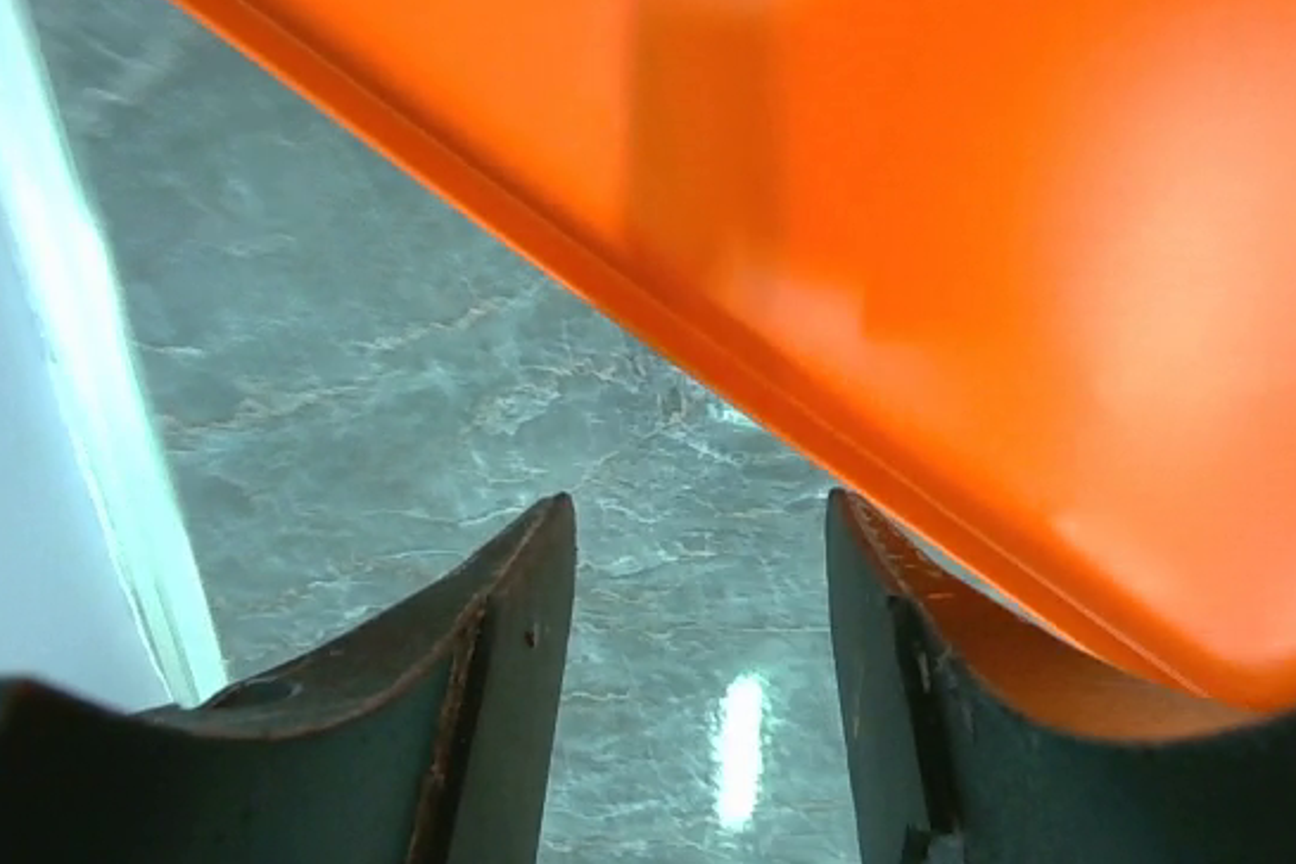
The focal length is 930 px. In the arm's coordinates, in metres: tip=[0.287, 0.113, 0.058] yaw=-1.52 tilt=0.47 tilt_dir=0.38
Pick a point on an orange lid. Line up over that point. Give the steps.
Orange lid: at (1014, 155)
Where the gripper would land: (734, 406)
Offset right in the image ~ 0.048 m
Offset up in the image ~ 0.050 m
Image right, in the arm's axes = (cos(yaw), sin(yaw)) = (cos(-1.52), sin(-1.52)) = (0.051, -0.999)
Image up, in the arm's axes = (-sin(yaw), cos(yaw)) = (0.999, 0.051)
Move = offset right * image right + offset up * image up = 0.048 * (0.051, -0.999) + 0.050 * (0.999, 0.051) = (0.052, -0.045) m
Goal = tip + move = (0.287, 0.113) + (0.052, -0.045) = (0.339, 0.068) m
Length of the move = sqrt(0.052**2 + (-0.045)**2) = 0.069 m
Lined up before moving (within 0.02 m)? 0.069 >= 0.02, so no
